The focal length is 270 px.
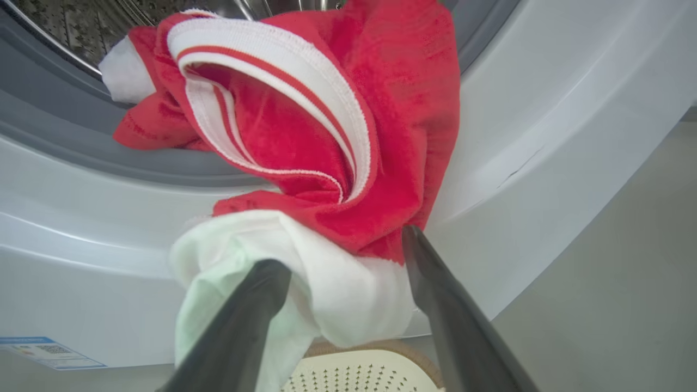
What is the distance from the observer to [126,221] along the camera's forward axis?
0.177m

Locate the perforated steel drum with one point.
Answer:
[81, 21]

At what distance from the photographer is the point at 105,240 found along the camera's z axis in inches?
7.15

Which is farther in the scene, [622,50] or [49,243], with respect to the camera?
[49,243]

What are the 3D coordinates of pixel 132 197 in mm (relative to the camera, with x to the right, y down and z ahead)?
(-137, 4, 168)

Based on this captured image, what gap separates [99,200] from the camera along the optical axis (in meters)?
0.164

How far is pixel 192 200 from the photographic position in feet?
0.576

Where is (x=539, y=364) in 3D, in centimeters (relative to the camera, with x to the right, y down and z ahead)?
(26.3, 23.6, 34.9)

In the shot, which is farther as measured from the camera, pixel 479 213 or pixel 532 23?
pixel 479 213

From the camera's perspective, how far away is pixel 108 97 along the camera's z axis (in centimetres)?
17.4

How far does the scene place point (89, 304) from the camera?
0.692 ft

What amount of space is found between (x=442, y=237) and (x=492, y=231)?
0.042 metres

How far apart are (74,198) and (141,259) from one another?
6.0 cm

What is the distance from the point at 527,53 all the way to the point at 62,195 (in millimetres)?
275

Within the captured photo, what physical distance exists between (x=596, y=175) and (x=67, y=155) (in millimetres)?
331

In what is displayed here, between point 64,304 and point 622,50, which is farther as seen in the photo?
point 64,304

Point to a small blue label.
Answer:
(43,348)

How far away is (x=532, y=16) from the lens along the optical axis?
0.391 feet

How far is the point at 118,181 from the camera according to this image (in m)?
0.160
